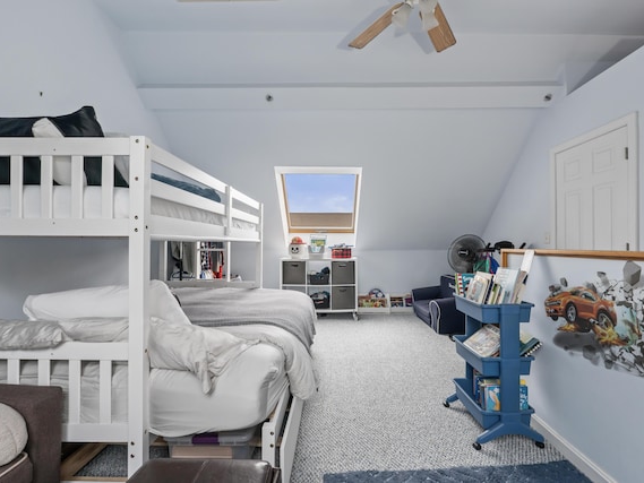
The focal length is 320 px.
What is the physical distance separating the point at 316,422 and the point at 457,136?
133 inches

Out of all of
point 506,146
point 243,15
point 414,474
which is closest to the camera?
point 414,474

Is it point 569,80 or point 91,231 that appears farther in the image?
point 569,80

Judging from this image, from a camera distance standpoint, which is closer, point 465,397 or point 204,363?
point 204,363

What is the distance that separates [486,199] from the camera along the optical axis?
174 inches

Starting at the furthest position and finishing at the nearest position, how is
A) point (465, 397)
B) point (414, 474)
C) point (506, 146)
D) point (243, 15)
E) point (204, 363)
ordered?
point (506, 146), point (243, 15), point (465, 397), point (414, 474), point (204, 363)

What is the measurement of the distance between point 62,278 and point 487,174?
179 inches

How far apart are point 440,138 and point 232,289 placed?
2908 millimetres

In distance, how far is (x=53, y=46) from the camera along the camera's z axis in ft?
7.45

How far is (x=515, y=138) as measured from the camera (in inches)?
145

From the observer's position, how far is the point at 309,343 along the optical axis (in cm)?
223

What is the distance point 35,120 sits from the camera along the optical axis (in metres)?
1.48

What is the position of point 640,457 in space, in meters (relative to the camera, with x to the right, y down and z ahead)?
(1.26, 0.85, 1.20)

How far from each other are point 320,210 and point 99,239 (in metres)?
3.13

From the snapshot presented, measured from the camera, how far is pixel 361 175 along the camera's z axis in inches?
167

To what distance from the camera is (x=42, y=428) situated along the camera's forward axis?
1.16m

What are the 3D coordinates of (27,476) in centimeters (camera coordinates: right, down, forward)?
(-94, 76, 107)

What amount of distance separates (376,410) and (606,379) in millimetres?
1260

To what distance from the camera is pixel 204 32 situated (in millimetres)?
2930

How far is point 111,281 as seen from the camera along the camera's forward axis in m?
2.79

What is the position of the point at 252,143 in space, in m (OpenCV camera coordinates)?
(-0.83, -1.20, 3.94)

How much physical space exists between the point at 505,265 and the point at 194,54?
3.28 meters

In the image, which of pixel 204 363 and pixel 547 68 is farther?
pixel 547 68
